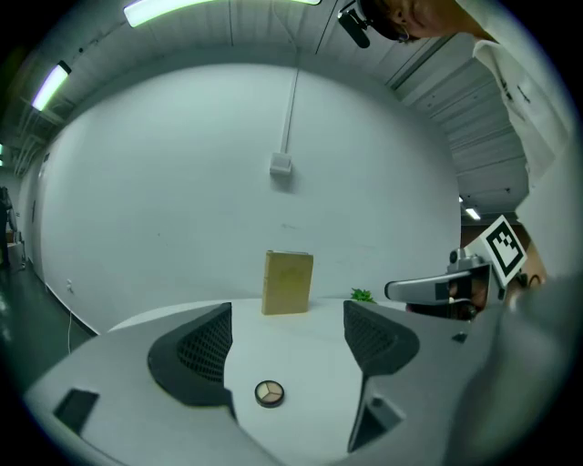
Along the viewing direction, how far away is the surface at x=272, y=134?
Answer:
Looks like 57.1 cm.
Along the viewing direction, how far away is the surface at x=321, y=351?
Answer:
Looks like 27.8 cm.
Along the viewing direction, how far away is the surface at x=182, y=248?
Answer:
Looks like 50.6 cm.
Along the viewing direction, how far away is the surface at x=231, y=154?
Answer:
Looks like 54.0 cm.
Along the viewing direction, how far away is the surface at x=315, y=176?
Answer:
Looks like 60.8 cm.
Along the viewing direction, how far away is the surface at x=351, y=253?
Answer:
Looks like 64.3 cm.
